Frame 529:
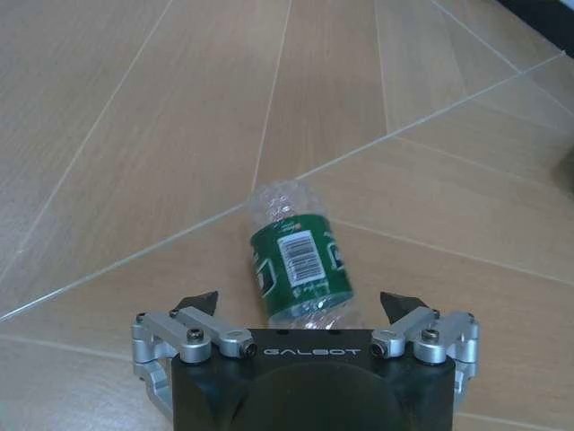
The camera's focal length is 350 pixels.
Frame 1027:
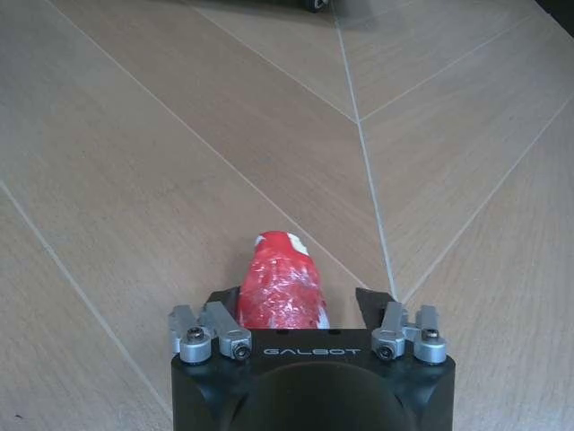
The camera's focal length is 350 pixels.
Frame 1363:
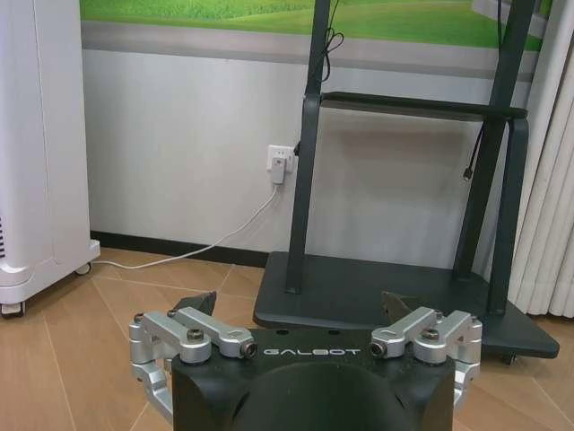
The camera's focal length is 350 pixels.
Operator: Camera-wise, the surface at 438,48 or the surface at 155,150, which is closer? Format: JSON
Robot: {"result": "surface at 438,48"}
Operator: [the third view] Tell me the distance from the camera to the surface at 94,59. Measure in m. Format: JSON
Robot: {"result_m": 1.16}
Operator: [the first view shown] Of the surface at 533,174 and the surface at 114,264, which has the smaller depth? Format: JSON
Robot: {"result": "surface at 114,264"}
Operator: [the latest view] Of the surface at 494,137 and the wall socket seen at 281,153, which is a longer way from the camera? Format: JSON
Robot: {"result": "wall socket seen at 281,153"}
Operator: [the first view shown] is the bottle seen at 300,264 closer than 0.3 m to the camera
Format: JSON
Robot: {"result": true}
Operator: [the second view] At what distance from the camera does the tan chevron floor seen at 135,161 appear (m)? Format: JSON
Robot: {"result_m": 0.28}
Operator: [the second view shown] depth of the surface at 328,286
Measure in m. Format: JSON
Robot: {"result_m": 0.24}
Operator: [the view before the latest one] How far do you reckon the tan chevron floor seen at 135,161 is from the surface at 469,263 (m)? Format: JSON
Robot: {"result_m": 0.27}
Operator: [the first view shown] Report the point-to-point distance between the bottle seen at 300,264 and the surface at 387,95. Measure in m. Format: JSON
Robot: {"result_m": 0.32}
